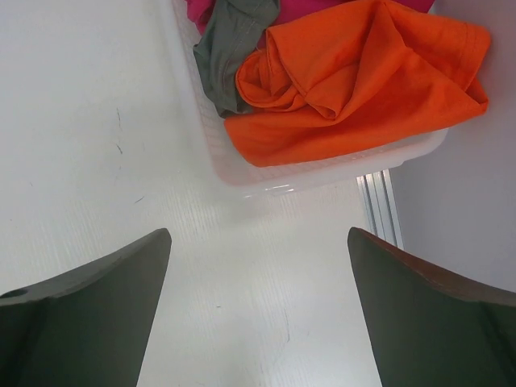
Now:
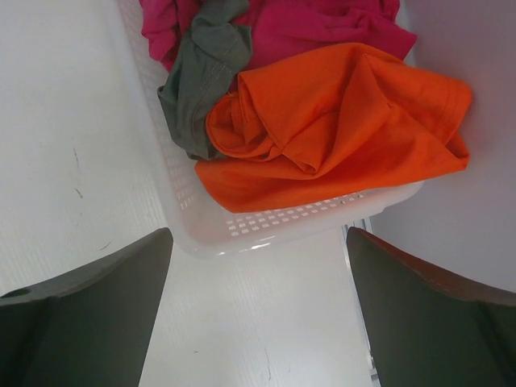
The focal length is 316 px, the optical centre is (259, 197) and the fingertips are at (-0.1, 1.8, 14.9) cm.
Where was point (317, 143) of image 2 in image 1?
[337, 89]
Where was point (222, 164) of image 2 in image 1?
[249, 117]
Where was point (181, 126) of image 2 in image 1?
[213, 79]
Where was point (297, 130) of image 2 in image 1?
[320, 78]
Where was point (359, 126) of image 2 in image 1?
[377, 68]
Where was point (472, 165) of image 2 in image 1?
[493, 112]
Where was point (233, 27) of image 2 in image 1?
out of view
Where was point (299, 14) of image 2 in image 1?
out of view
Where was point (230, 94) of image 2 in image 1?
[258, 50]
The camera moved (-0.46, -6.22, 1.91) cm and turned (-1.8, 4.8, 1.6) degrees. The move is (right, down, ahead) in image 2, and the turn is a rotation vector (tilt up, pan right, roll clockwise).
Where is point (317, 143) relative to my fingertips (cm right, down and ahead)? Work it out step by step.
Same point in image 1: (337, 89)
Lens distortion: small
Without the rotation = (337, 89) rotated by (1.8, -4.8, -1.6) degrees = (307, 78)
Shift in y = 78 − 143 = -65 px
Pixels from centre = 78 − 197 = -119 px
Depth = (focal length × move down − pixels from centre × move ahead) / shift = (316 × (-6.22) − (-119) × 1.91) / (-65) = (-1965.52 − (-227.29)) / (-65) = -1738.23 / (-65) = 26.7 cm
Right of the camera = (x − centre x) × depth / focal length = (317 − 259) × 26.7 / 316 = 4.9 cm
Down from the camera = (y − centre y) × depth / focal length = (143 − 197) × 26.7 / 316 = -4.6 cm
Offset = (right, down, depth) − fingertips = (4.9, -4.6, 26.7) − (-0.1, 1.8, 14.9) = (5.0, -6.4, 11.8) cm
Is that point where the fingertips would close? no
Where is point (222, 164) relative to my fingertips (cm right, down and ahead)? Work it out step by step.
Same point in image 1: (249, 117)
Lens distortion: small
Without the rotation = (249, 117) rotated by (1.8, -4.8, -1.6) degrees = (220, 106)
Shift in y = 106 − 164 = -58 px
Pixels from centre = 106 − 197 = -91 px
Depth = (focal length × move down − pixels from centre × move ahead) / shift = (316 × (-6.22) − (-91) × 1.91) / (-58) = (-1965.52 − (-173.81)) / (-58) = -1791.71 / (-58) = 30.9 cm
Right of the camera = (x − centre x) × depth / focal length = (222 − 259) × 30.9 / 316 = -3.6 cm
Down from the camera = (y − centre y) × depth / focal length = (164 − 197) × 30.9 / 316 = -3.2 cm
Offset = (right, down, depth) − fingertips = (-3.6, -3.2, 30.9) − (-0.1, 1.8, 14.9) = (-3.5, -5.0, 16.0) cm
Is that point where the fingertips would close? no
